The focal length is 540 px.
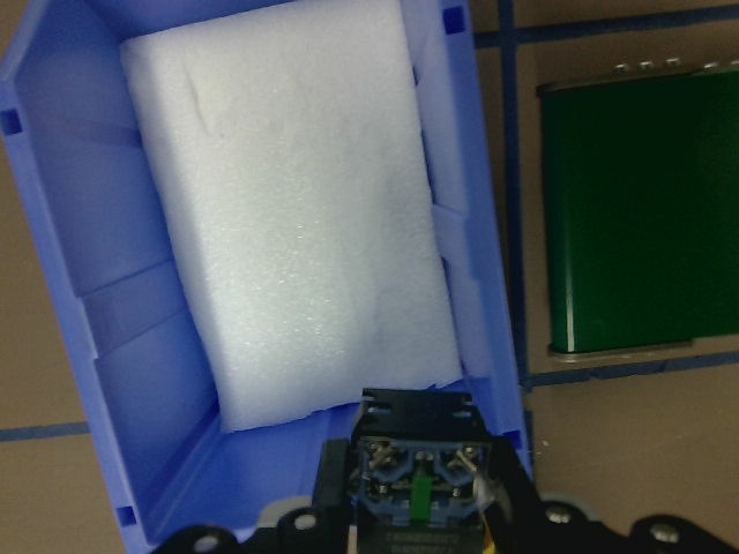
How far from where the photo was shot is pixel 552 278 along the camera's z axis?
311 mm

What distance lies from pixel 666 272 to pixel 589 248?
4.8cm

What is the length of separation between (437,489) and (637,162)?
0.231m

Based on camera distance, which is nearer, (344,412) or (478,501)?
(478,501)

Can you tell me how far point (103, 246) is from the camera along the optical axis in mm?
274

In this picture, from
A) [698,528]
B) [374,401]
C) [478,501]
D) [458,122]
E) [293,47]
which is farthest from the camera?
[293,47]

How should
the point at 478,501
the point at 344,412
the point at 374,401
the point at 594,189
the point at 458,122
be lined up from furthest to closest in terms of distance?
the point at 344,412 → the point at 594,189 → the point at 458,122 → the point at 374,401 → the point at 478,501

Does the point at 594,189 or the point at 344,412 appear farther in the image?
the point at 344,412

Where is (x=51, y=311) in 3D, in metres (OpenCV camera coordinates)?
(-0.233, 0.024, 0.382)

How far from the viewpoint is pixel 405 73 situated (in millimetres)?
323

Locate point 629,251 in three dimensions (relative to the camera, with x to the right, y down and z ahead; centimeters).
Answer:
(14.2, -1.5, 30.3)

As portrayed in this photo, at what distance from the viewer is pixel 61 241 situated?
0.243 metres

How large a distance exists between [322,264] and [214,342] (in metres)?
0.087

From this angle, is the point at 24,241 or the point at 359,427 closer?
the point at 359,427

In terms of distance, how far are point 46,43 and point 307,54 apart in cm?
13.6

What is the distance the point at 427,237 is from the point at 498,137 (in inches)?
3.40

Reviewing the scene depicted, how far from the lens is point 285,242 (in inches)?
13.33

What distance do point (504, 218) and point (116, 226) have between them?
0.242m

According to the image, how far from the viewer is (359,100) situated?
32.5 centimetres

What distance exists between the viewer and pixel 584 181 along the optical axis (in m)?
0.296

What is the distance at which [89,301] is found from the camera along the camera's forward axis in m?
0.252

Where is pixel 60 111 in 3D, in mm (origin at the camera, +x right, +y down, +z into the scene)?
(-156, -82, 263)

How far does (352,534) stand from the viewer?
0.521ft
